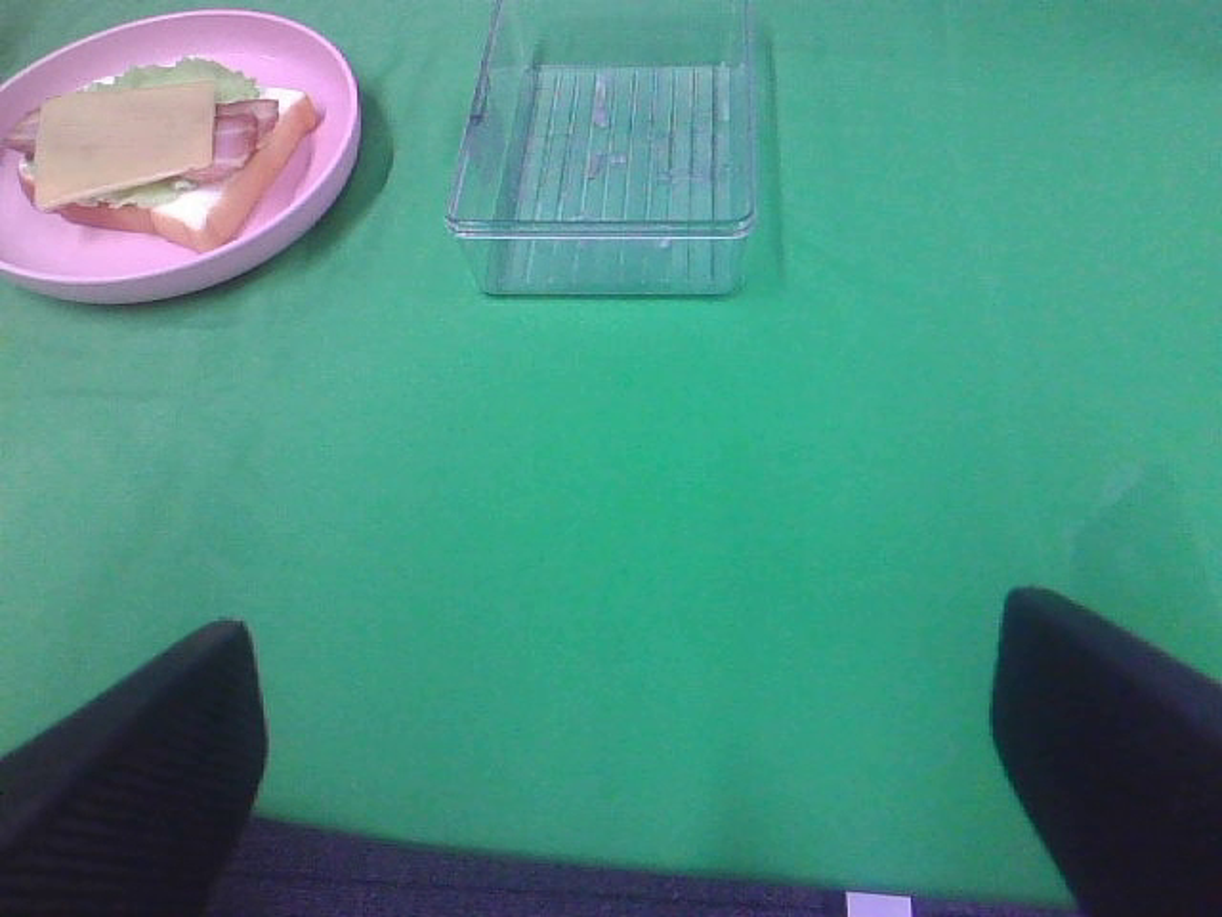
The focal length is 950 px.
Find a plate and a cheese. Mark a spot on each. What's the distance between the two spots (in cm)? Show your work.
Plate: pixel (52, 256), depth ~ 47.1 cm
Cheese: pixel (121, 138), depth ~ 48.4 cm
Gap in the image plane ~ 6.7 cm
Depth gap = 48.4 - 47.1 = 1.3 cm
Distance = sqrt(gap in the image plane**2 + depth gap**2) = sqrt(6.7**2 + 1.3**2) = 6.8 cm
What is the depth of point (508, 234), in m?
0.410
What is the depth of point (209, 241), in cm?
45.9
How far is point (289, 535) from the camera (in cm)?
38.2
